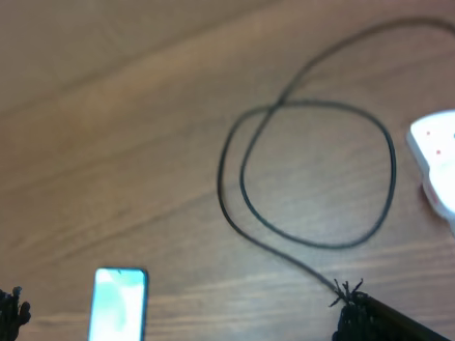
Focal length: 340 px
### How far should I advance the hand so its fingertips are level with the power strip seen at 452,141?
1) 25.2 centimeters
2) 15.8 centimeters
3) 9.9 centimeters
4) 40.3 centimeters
1

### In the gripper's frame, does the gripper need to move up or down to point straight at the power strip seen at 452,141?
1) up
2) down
2

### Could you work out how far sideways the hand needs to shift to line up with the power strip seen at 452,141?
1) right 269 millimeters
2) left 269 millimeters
1

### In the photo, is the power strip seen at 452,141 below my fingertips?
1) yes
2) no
2

